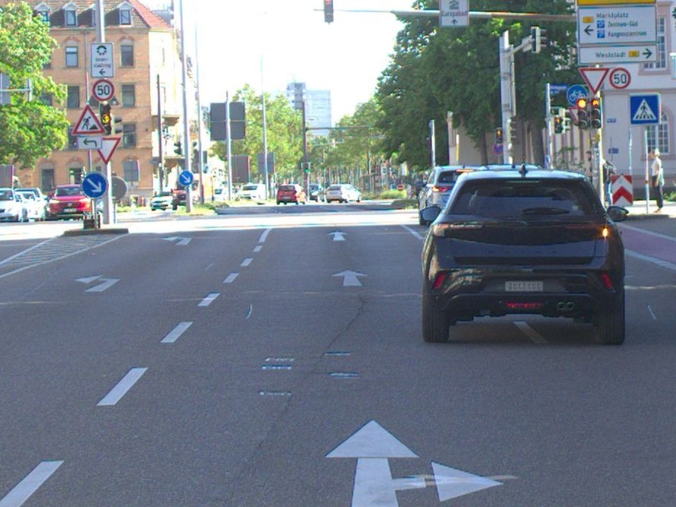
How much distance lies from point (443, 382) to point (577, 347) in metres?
3.72

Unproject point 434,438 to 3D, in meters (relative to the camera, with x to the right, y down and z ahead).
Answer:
(0.56, 1.06, 14.58)

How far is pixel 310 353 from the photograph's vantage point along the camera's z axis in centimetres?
2074

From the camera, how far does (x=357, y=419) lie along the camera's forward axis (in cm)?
1547

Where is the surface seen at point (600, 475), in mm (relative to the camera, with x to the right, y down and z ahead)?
(1331, 1119, 12773)

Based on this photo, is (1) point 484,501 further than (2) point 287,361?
No

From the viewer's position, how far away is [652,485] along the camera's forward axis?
41.4ft

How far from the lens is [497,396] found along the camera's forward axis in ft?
56.2

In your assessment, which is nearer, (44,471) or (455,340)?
(44,471)

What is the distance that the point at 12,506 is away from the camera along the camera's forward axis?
11808 mm

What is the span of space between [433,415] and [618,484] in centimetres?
337

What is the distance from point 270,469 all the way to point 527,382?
5390 mm

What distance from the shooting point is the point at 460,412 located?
1585cm

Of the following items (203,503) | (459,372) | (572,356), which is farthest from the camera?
(572,356)

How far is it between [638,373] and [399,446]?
206 inches

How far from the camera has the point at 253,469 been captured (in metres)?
13.0

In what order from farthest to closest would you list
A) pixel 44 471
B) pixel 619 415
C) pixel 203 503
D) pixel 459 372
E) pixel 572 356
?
pixel 572 356 > pixel 459 372 > pixel 619 415 > pixel 44 471 > pixel 203 503

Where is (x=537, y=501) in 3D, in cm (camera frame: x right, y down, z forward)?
(93, 114, 1171)

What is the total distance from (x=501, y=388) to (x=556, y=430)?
8.93 ft

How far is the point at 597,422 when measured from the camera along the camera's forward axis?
605 inches

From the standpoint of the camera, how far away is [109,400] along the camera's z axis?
16.7 m

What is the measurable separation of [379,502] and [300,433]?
305 cm
